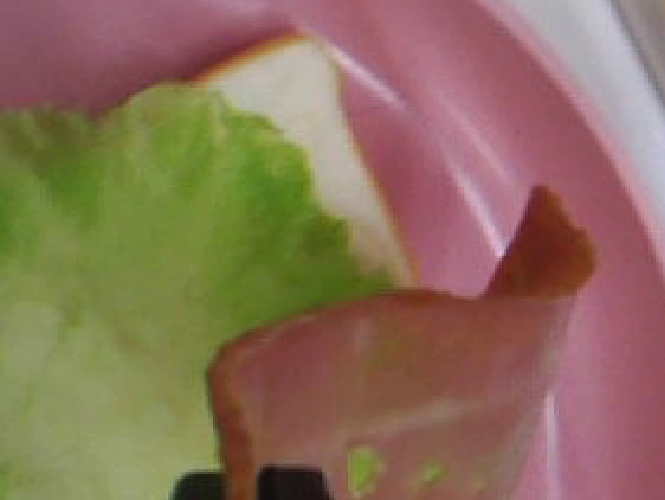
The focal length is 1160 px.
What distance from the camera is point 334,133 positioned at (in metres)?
0.193

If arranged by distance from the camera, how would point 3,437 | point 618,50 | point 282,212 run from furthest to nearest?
point 618,50
point 282,212
point 3,437

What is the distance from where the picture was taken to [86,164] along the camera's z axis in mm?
173

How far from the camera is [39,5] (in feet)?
0.621

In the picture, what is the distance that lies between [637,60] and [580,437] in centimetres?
7.7

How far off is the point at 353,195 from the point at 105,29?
5.0cm

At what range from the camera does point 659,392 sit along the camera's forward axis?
214 millimetres

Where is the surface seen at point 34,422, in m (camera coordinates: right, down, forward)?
(-0.043, 0.025, 0.166)

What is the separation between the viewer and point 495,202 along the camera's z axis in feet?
0.708

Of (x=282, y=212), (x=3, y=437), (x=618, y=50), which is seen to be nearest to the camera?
(x=3, y=437)

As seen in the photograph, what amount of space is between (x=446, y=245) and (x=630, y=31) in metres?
0.064

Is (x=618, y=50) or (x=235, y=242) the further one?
(x=618, y=50)

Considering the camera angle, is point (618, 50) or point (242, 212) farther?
point (618, 50)

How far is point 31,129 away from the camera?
17.3cm

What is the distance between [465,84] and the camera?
0.206m

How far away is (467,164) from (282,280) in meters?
0.049

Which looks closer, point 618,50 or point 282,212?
point 282,212

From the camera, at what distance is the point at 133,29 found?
0.196 meters

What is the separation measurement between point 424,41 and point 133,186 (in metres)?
0.059

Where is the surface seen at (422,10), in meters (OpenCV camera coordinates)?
(0.015, -0.040, 0.198)

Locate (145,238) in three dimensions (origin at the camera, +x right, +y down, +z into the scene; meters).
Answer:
(-0.028, -0.002, 0.174)

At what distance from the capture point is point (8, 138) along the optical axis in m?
0.171
